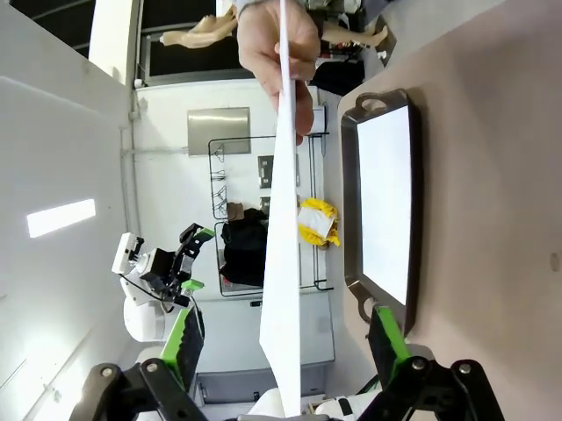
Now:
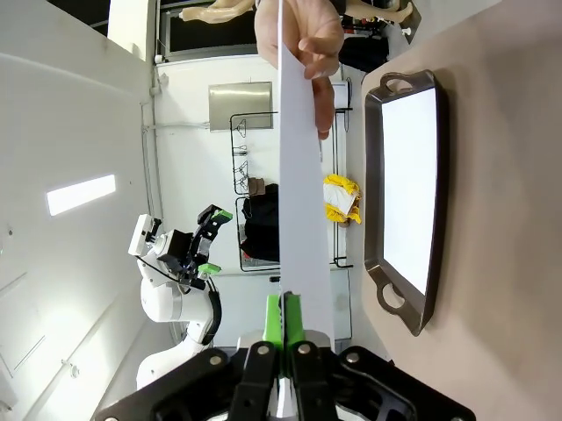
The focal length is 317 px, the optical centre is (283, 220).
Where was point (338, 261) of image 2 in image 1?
[318, 284]
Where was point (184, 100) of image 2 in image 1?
[163, 125]
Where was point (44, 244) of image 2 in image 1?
[24, 267]
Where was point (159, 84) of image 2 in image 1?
[138, 109]
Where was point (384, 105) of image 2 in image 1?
[359, 125]
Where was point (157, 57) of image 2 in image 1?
[137, 81]
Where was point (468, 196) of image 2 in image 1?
[442, 206]
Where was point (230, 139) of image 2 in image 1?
[208, 164]
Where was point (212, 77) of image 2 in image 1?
[190, 102]
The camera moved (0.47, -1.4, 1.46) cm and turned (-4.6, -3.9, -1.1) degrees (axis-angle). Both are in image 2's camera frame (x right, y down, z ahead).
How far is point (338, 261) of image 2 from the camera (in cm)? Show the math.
In image 1: (318, 284)
Lens distortion: small
Corrected for the turn = (318, 284) rotated by (4.6, 3.9, 1.1) degrees = (338, 259)
Shift in y = 259 - 261 = -2 px, too small to triangulate
Estimated depth ≈ 474.0 cm
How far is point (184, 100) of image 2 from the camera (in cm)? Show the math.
In image 1: (163, 125)
Lens distortion: too large to triangulate
Estimated depth ≈ 404.9 cm
